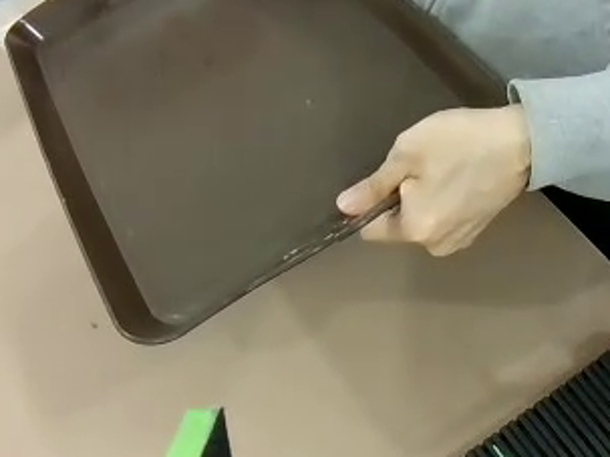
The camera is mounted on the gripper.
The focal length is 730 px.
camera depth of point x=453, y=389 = 55.2 cm
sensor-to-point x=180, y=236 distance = 49.2 cm
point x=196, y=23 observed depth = 60.7 cm
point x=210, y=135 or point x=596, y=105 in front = Point x=596, y=105
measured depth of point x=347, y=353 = 59.2 cm
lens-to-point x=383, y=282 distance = 61.6 cm
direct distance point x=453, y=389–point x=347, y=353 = 9.4 cm
